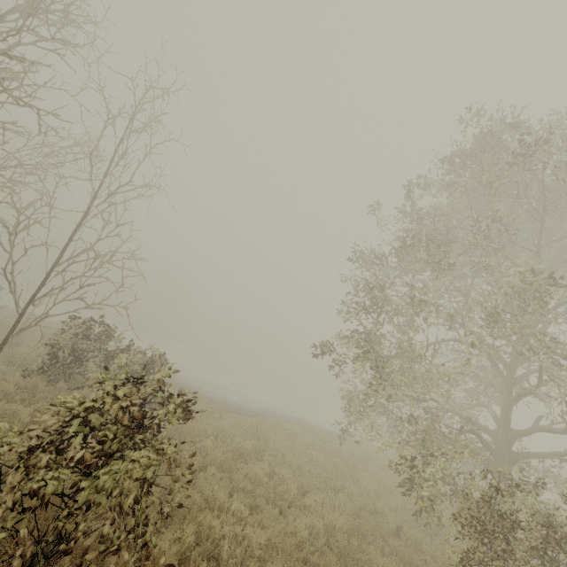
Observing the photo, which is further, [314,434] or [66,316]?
[66,316]

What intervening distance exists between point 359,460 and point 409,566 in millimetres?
8064

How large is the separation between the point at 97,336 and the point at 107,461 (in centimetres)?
836

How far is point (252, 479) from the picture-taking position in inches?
301

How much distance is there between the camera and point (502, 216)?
8.12m

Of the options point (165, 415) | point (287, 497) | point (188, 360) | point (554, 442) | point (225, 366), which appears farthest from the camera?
point (554, 442)

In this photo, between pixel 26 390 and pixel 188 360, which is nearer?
pixel 26 390

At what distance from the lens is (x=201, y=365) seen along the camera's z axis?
33969mm

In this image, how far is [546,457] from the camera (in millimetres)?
8586

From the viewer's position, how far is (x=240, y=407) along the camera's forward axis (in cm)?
1794

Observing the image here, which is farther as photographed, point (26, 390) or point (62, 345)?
point (62, 345)

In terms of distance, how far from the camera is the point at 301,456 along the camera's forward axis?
1077 centimetres

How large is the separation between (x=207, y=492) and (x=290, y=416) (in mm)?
14821

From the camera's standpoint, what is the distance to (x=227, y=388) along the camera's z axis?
920 inches

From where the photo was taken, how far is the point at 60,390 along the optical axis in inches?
379

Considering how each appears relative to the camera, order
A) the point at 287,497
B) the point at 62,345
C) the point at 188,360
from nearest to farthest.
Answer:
the point at 287,497
the point at 62,345
the point at 188,360

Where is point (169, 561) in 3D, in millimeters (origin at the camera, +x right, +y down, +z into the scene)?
(-1603, 3911, 3992)

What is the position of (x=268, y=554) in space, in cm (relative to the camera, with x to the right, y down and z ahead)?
(-27, 498, 522)

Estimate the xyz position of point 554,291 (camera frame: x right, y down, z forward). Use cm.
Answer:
(629, 20, 659)

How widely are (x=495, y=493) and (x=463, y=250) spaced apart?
7439 mm

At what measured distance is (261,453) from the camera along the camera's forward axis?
32.7ft
